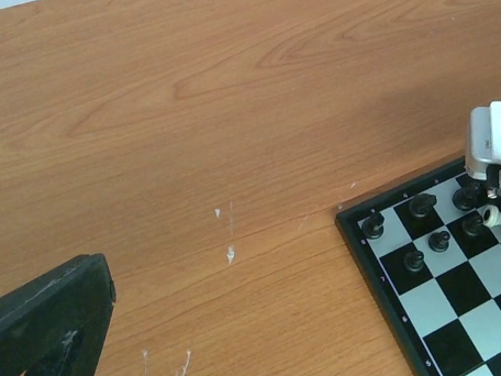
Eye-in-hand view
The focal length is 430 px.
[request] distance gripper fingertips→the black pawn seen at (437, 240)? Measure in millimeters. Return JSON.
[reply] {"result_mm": 270}
